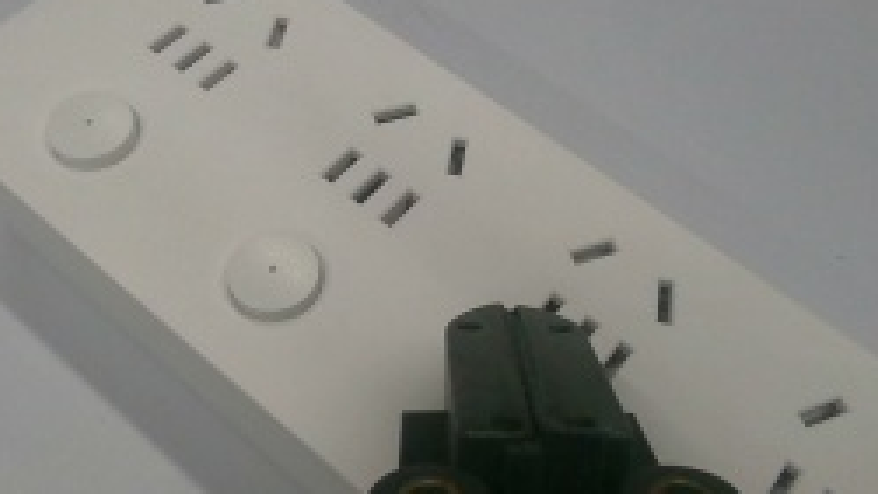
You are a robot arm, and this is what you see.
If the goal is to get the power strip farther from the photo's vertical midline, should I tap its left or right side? right
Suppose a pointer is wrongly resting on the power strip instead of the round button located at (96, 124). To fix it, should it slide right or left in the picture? left
